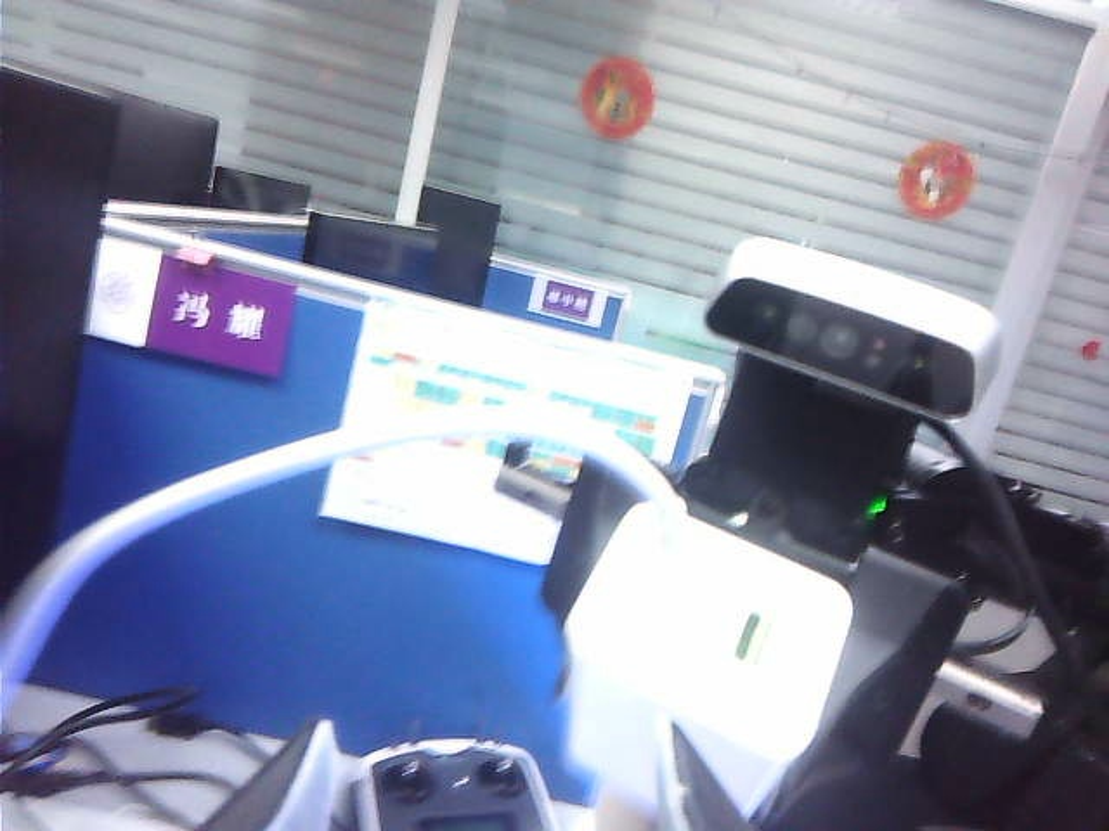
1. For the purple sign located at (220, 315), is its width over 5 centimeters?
Yes
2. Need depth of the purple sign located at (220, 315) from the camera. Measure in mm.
634
